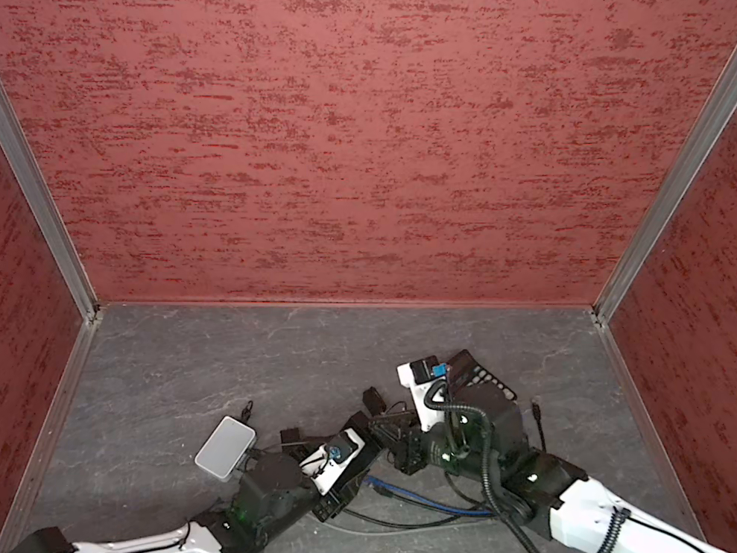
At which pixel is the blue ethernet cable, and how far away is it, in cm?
(404, 493), 94.7 cm
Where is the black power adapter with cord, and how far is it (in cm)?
(261, 454), 98.5 cm
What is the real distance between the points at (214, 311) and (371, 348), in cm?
36.7
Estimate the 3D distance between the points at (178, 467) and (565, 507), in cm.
67.0
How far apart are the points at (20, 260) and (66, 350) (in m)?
0.26
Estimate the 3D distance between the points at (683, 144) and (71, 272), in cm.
123.1
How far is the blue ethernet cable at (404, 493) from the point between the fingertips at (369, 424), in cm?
22.7
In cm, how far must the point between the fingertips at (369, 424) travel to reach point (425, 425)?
11.4
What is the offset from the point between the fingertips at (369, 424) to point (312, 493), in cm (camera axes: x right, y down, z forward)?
-8.2, 8.5, -6.0
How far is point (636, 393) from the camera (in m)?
1.16
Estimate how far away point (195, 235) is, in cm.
111.9
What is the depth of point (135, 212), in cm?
108.3
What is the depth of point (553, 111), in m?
0.92
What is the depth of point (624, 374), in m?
1.20
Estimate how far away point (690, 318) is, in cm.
100.2
